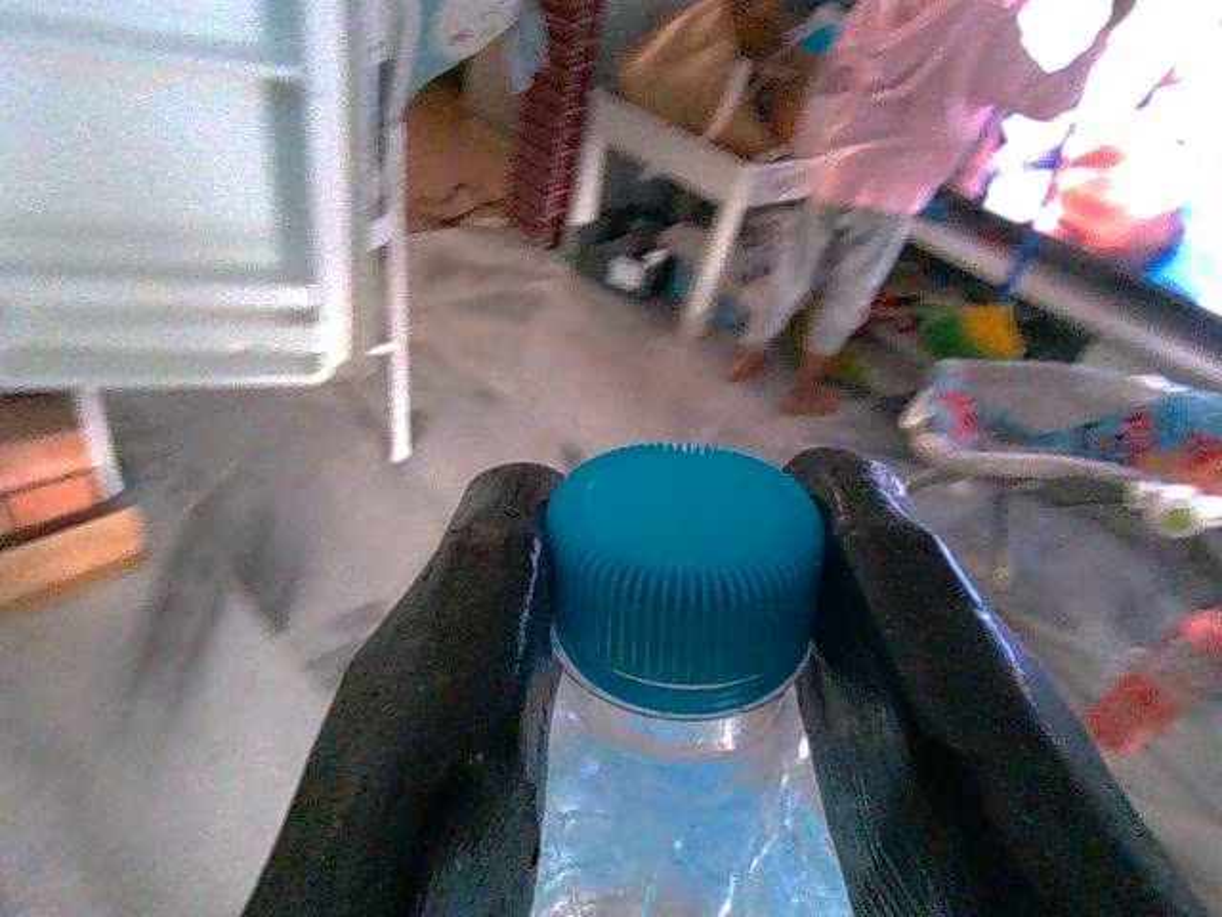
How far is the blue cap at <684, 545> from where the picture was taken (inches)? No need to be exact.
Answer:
3 inches from the camera.
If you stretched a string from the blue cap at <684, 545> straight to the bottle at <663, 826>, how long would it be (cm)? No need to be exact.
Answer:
They're about 5 centimetres apart.
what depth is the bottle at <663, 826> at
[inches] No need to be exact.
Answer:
Roughly 4 inches from the viewpoint.
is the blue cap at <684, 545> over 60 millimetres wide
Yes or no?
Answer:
No
